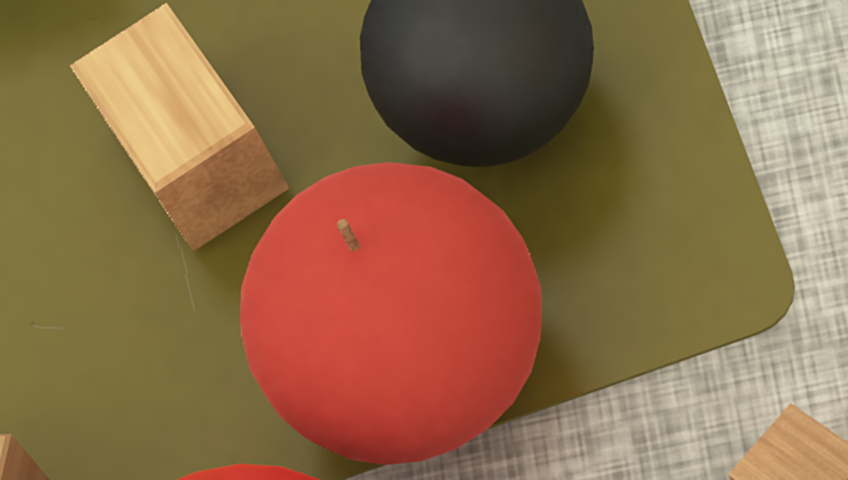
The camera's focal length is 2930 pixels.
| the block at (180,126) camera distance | 28.1 in. |
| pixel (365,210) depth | 25.7 in. |
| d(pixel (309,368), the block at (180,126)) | 3.7 in. |
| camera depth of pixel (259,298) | 25.9 in. |
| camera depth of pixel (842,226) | 27.4 in. |
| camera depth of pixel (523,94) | 27.0 in. |
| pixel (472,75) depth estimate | 26.9 in. |
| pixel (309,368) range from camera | 25.5 in. |
